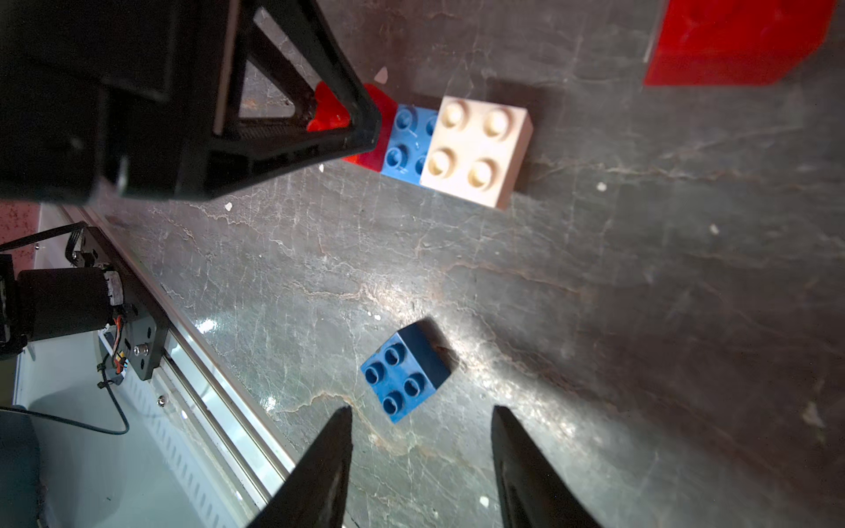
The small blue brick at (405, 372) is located 5 cm from the end effector's fingertips.
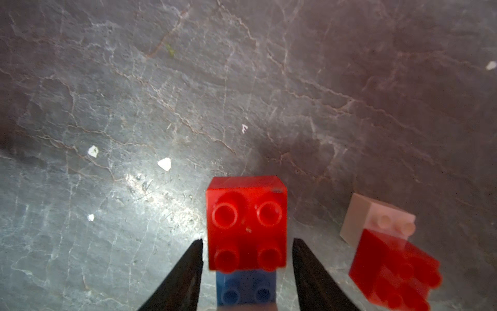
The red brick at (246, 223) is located 4 cm from the end effector's fingertips.
